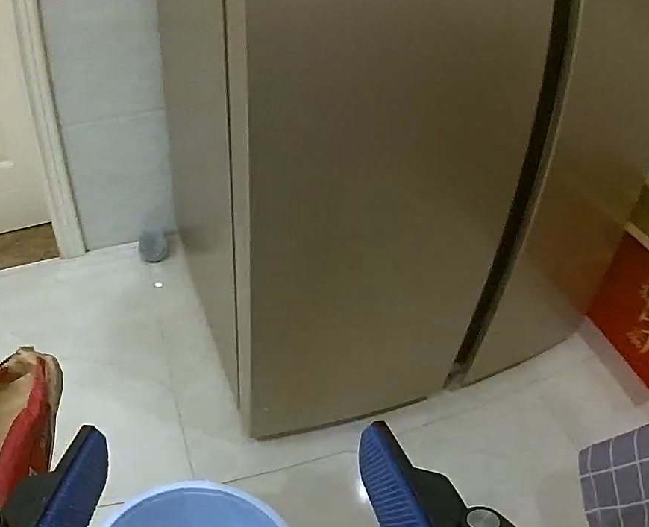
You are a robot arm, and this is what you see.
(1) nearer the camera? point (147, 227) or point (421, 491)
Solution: point (421, 491)
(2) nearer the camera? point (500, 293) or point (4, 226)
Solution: point (500, 293)
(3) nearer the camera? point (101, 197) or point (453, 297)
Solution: point (453, 297)
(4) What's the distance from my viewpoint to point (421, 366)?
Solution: 841mm
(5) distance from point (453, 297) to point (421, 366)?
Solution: 167mm
